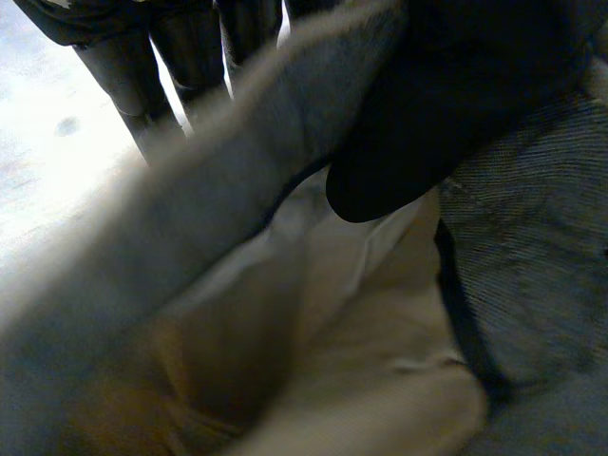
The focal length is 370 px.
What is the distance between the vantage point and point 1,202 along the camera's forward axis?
2.172ft

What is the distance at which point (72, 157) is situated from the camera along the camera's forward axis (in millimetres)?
693

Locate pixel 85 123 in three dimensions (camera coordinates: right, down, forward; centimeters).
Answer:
(-41.8, -20.6, 70.3)

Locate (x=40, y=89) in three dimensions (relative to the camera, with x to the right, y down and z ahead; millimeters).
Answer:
(-527, -282, 736)

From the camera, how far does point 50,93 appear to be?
0.73 m

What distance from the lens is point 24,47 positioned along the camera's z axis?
0.77 m

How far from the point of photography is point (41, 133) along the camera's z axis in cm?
71.8

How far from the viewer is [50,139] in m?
0.71

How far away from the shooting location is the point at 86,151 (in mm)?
691

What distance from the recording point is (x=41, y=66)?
751mm

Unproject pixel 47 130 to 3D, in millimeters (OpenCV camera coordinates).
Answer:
(-502, -196, 719)

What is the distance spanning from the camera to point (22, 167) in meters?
0.69
